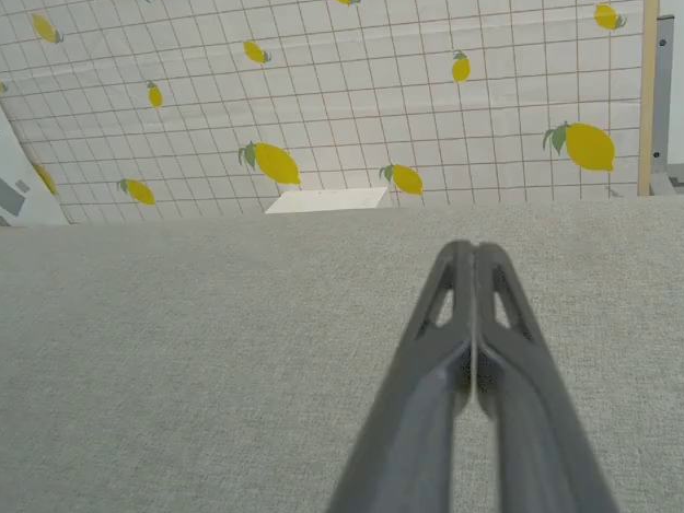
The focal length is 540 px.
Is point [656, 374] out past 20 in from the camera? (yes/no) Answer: No
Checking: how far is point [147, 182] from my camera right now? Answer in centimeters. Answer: I'd say 122.9 cm.
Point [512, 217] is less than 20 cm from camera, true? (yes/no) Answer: No
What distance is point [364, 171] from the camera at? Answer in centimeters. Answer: Maybe 102.6 cm.
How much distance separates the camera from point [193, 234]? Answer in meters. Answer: Approximately 0.514 m.
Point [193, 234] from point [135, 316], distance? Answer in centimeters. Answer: That's roughly 12.7 cm.
